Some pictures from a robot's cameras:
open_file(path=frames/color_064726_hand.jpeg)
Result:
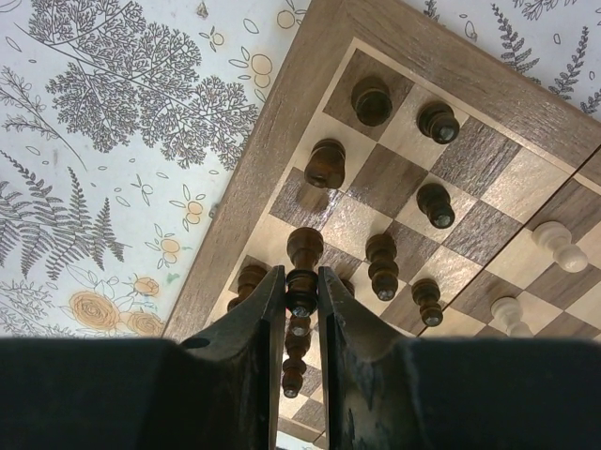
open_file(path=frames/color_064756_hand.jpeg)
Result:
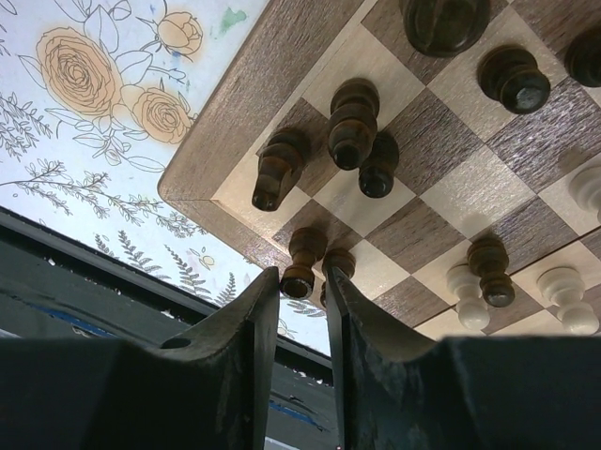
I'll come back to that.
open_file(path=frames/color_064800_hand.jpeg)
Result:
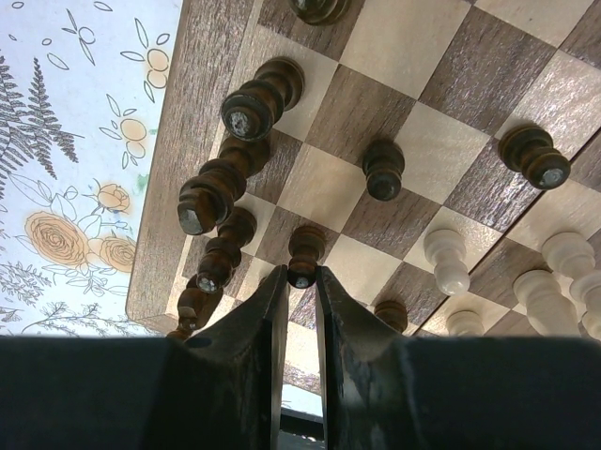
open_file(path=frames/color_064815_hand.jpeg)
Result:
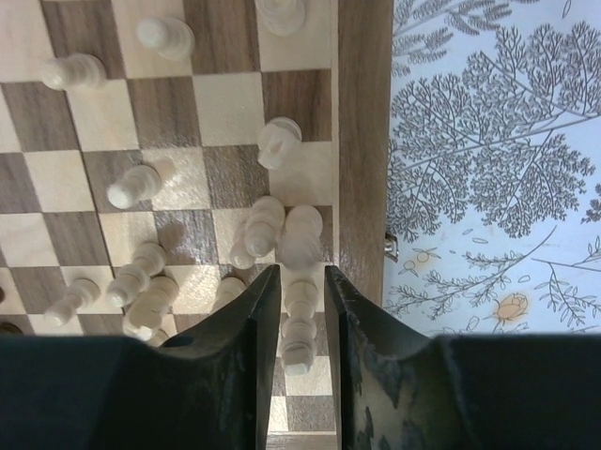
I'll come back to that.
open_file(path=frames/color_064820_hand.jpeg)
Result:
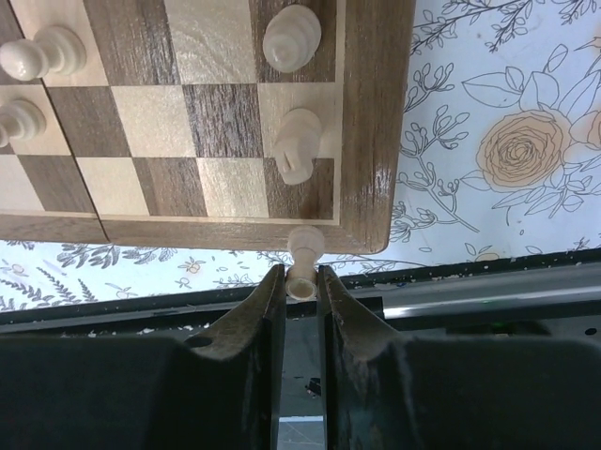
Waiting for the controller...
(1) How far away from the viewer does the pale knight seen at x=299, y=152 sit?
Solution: 0.117 m
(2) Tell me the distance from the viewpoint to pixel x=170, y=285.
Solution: 0.244 m
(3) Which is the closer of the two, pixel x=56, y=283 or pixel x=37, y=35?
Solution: pixel x=37, y=35
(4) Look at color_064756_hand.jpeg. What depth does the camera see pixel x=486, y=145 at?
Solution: 0.129 m
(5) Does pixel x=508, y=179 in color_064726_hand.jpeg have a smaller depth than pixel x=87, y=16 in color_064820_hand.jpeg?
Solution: no
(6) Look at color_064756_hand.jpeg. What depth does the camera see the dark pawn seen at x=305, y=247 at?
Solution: 0.161 m
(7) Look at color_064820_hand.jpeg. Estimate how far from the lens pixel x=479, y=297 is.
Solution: 0.222 m
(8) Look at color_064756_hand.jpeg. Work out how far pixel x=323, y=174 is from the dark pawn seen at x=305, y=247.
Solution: 0.034 m
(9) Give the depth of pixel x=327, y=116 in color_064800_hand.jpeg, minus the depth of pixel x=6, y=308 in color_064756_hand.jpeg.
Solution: -0.162 m
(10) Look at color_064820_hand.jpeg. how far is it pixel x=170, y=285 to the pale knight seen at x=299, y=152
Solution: 0.167 m
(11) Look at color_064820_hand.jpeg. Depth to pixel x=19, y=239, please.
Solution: 0.200 m
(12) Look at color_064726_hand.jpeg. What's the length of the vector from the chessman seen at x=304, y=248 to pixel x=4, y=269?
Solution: 0.252 m
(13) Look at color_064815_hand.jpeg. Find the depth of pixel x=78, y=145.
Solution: 0.171 m
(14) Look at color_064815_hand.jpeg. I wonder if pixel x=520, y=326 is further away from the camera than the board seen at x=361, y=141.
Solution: yes
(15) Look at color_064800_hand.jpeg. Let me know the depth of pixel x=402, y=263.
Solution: 0.162 m
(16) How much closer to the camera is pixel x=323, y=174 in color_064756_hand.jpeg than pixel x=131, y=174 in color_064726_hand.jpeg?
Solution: 0.076 m
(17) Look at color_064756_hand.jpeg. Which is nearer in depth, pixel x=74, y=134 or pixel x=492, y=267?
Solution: pixel x=492, y=267
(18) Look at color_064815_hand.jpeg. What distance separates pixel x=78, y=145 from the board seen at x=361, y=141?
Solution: 0.132 m
